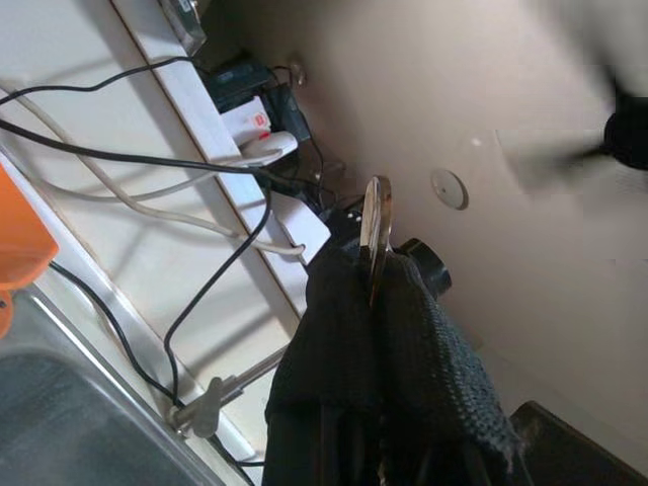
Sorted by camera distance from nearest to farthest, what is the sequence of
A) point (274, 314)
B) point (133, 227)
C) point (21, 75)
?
1. point (21, 75)
2. point (133, 227)
3. point (274, 314)

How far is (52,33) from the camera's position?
371mm

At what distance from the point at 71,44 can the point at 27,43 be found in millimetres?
34

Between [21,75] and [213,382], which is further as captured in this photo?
[213,382]

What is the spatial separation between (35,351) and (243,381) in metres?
0.242

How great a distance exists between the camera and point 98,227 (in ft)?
1.464

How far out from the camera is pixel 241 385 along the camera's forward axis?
0.513 m

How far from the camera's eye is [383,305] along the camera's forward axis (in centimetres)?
7.6

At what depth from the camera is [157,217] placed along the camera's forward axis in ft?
1.381

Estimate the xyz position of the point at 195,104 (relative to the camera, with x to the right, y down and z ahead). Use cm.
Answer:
(-13.7, -15.0, 42.2)

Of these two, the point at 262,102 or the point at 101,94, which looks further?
the point at 262,102

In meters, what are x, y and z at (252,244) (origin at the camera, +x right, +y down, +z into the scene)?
(-0.082, -0.005, 0.449)

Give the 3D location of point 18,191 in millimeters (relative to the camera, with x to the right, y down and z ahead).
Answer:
(-233, -44, 305)

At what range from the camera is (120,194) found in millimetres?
392

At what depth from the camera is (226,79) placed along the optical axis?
489mm

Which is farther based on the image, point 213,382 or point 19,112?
point 213,382

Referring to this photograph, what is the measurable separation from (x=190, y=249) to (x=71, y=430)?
0.217 metres

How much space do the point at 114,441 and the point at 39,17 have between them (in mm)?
413

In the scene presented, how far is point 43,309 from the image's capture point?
1.183 feet

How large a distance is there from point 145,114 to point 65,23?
100mm

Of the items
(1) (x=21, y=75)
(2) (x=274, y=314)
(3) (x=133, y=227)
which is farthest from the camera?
(2) (x=274, y=314)

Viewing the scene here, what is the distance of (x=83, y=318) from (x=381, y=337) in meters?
0.449

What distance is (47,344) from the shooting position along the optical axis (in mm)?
343
